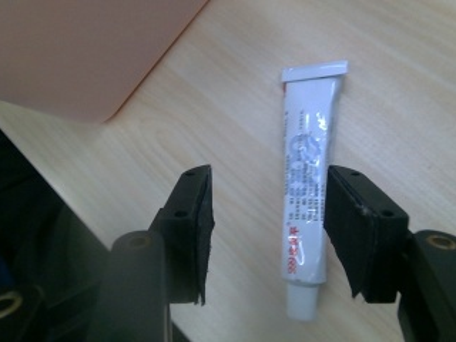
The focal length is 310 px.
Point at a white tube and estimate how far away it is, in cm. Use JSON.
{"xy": [307, 193], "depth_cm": 15.0}
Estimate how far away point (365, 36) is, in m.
0.163
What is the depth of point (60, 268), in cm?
24.9
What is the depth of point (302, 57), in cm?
17.0
